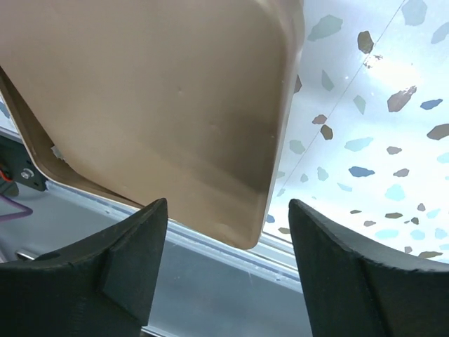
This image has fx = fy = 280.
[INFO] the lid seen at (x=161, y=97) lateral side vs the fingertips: left
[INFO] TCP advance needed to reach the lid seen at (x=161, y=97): 24 mm
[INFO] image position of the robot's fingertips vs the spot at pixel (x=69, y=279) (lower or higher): higher
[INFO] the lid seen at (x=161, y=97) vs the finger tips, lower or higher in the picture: higher
